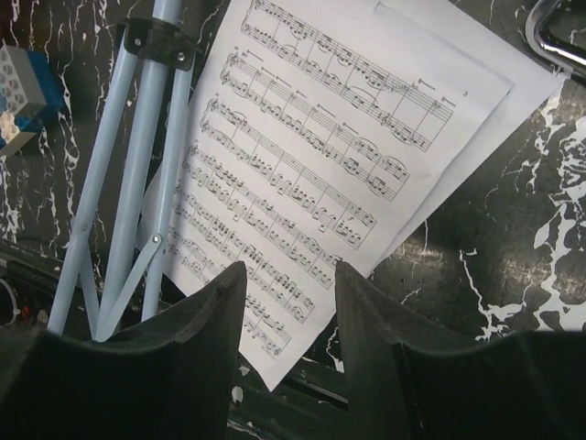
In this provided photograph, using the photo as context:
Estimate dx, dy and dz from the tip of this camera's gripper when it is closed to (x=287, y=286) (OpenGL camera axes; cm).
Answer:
(-0.3, -3.3, -15.3)

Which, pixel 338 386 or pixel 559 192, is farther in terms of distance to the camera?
pixel 338 386

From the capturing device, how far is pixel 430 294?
25.2 cm

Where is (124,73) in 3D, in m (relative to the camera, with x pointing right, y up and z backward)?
(-0.131, 0.116, -0.276)

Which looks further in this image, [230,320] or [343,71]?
[343,71]

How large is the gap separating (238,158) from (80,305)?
31.0 centimetres

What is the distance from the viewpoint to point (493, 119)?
21.5cm

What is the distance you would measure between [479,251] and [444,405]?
0.680 feet

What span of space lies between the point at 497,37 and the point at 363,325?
20.4 cm

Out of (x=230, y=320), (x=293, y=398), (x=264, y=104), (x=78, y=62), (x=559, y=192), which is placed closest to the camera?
(x=230, y=320)

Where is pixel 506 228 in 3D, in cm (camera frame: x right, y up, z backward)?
(13.4, -0.3, -22.4)

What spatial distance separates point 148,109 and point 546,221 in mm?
299

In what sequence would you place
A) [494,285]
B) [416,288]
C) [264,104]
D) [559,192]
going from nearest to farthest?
[559,192]
[494,285]
[416,288]
[264,104]

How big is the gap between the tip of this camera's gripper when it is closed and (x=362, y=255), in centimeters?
13.0

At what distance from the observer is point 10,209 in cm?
47.8

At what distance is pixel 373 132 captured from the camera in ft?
0.81

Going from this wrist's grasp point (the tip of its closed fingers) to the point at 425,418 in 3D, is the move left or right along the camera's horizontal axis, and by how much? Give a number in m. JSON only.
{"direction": "right", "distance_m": 0.023}

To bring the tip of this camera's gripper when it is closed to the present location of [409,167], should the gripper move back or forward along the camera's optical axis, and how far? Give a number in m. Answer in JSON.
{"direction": "forward", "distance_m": 0.089}

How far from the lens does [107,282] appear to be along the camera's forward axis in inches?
12.97

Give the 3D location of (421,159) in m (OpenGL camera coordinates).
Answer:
(0.084, 0.042, -0.234)

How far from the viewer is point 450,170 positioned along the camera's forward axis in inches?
9.07

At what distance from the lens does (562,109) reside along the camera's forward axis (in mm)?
202

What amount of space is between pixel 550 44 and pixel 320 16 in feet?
0.47

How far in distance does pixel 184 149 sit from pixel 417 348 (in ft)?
1.01

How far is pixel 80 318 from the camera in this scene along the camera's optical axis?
45.2 centimetres

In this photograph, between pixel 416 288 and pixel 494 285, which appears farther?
pixel 416 288

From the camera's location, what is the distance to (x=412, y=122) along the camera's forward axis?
0.764 feet
